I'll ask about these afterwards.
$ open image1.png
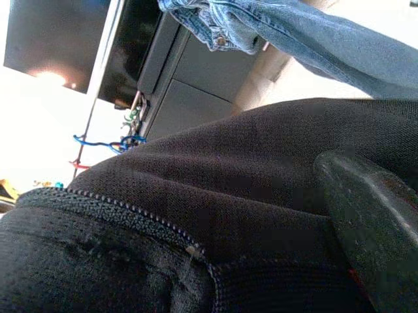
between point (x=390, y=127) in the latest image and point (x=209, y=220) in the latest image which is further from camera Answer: point (x=390, y=127) in the latest image
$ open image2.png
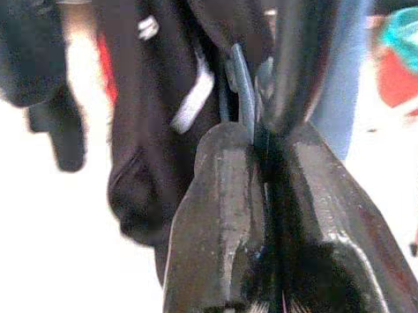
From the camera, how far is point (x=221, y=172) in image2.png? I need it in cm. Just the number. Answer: 6.6
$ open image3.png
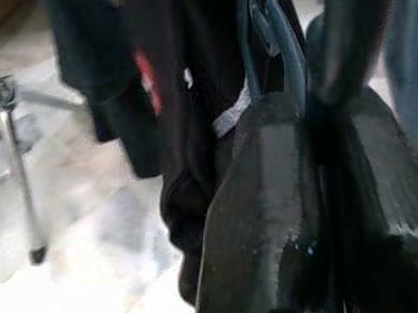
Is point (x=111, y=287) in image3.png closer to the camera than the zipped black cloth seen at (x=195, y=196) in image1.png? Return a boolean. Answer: false
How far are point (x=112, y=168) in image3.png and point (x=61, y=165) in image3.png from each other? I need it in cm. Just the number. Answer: 15.1
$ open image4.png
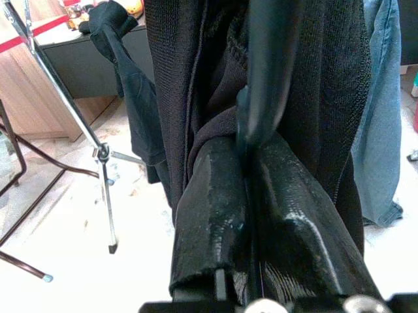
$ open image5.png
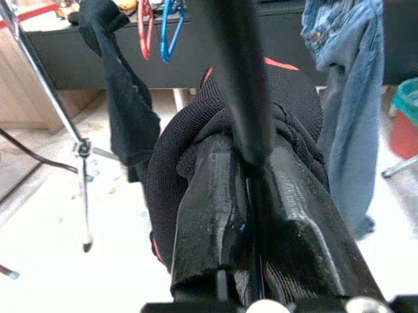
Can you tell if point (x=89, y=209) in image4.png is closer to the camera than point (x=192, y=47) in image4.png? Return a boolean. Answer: false
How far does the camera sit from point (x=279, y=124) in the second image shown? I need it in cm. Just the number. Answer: 7.0
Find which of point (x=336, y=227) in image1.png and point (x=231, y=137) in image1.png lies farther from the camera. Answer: point (x=231, y=137) in image1.png
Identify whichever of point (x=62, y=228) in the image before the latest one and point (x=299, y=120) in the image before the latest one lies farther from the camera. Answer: point (x=62, y=228) in the image before the latest one
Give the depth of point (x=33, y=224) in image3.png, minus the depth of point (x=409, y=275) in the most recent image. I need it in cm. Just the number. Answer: 27.5
